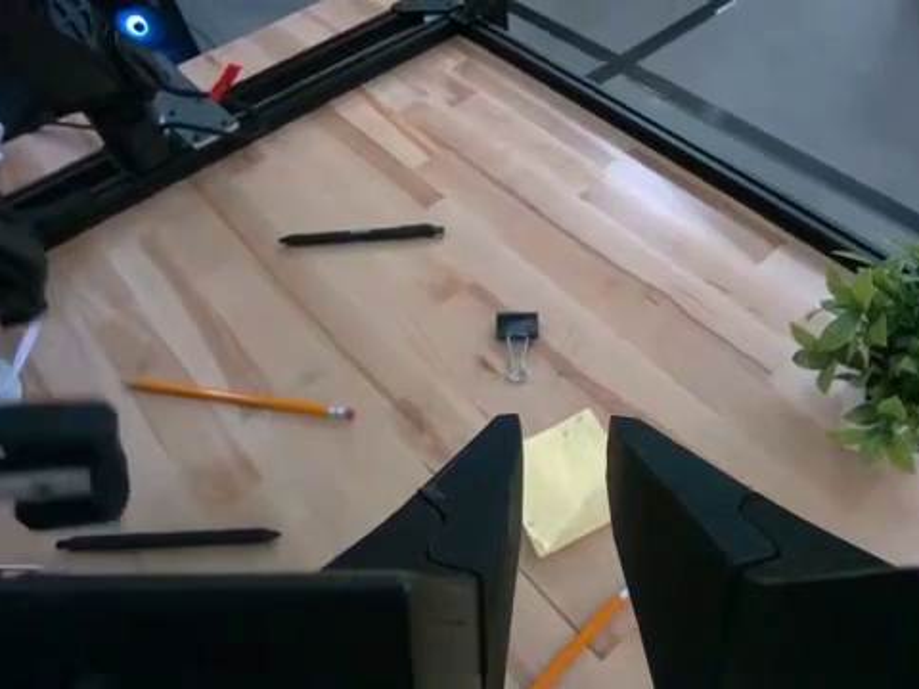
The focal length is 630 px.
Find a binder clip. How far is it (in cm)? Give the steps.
Pixel: (515, 333)
Edge pixels: (516, 312), (516, 381)
Size in the image = 381 − 312 = 69 px
Actual size ≈ 5.4 cm
Distance from the camera = focal length × actual size / size in the image = 630 × 5.4 / 69 = 49.3 cm
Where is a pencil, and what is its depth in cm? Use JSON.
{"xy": [150, 385], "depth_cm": 47.0}
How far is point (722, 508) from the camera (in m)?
0.072
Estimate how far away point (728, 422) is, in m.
0.438
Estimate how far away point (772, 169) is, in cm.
181.8
